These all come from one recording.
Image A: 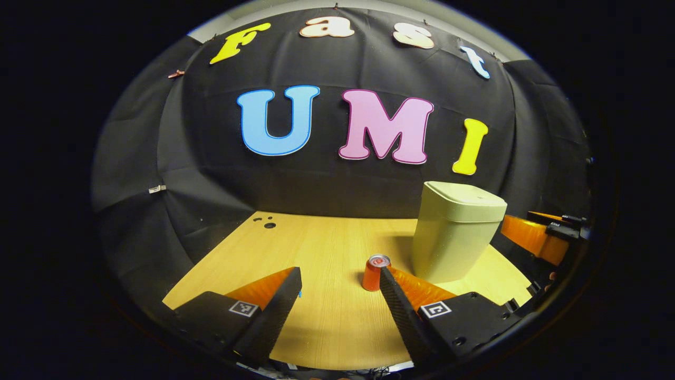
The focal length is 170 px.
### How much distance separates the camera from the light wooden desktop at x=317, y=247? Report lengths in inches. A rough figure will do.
23 inches.

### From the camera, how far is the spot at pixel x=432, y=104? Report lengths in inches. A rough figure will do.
20 inches.

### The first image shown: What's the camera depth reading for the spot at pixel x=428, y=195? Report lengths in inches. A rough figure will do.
15 inches.

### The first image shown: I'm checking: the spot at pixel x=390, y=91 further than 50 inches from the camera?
No.

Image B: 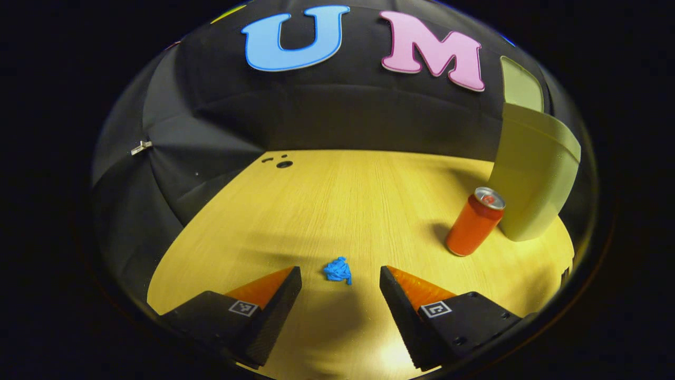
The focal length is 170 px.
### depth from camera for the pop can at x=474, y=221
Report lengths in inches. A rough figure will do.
7 inches.

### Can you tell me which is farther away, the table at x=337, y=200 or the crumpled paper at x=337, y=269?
The table.

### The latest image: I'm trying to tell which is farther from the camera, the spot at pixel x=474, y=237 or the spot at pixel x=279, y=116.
The spot at pixel x=279, y=116.

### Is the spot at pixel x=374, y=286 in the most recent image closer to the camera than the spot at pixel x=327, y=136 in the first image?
Yes.

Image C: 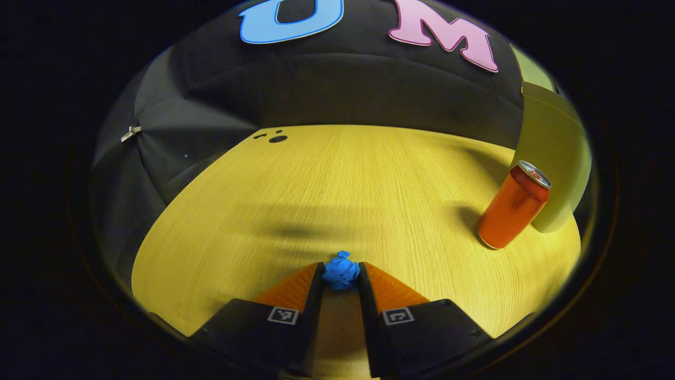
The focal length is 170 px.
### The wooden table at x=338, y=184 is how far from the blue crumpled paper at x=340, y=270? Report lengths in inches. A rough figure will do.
6 inches.

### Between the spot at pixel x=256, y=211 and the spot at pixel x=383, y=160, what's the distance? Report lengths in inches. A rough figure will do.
10 inches.

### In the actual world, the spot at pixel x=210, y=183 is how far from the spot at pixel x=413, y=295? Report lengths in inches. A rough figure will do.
14 inches.

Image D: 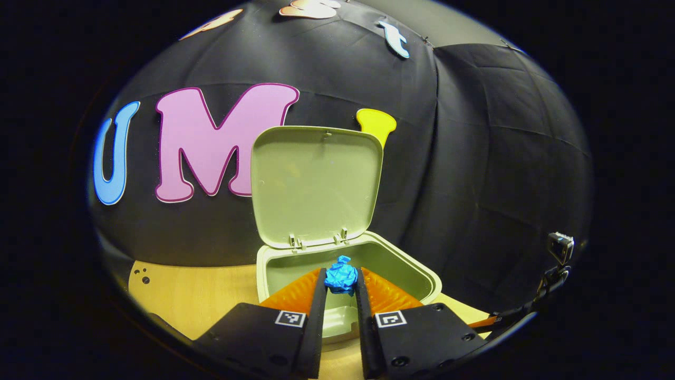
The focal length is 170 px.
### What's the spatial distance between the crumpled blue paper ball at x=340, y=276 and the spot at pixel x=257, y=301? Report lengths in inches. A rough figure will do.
17 inches.

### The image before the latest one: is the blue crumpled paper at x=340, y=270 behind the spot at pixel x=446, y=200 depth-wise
No.

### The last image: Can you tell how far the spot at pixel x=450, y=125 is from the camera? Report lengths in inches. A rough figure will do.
21 inches.

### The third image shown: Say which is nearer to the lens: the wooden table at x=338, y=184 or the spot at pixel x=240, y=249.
The spot at pixel x=240, y=249.

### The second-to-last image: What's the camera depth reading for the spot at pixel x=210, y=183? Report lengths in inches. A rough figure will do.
10 inches.

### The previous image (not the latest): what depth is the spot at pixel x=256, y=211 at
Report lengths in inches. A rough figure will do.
8 inches.

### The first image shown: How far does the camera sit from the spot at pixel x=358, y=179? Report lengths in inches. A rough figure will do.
27 inches.

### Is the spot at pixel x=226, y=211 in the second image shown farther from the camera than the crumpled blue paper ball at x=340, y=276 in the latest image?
Yes.

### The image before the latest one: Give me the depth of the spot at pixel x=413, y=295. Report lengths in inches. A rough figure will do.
3 inches.

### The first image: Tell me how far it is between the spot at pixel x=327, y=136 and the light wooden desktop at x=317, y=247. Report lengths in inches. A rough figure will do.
18 inches.

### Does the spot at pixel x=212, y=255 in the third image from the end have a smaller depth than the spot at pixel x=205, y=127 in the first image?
Yes.

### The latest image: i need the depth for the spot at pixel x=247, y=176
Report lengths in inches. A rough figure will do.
14 inches.

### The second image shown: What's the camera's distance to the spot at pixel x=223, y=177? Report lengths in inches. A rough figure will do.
23 inches.

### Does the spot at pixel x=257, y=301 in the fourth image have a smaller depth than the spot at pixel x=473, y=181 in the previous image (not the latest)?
No.

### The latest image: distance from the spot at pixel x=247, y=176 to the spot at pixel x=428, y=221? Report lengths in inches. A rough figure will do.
28 inches.

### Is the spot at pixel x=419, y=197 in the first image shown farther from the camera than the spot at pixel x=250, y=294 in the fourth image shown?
Yes.

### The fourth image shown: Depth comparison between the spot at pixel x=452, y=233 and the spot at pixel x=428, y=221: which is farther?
The spot at pixel x=428, y=221.

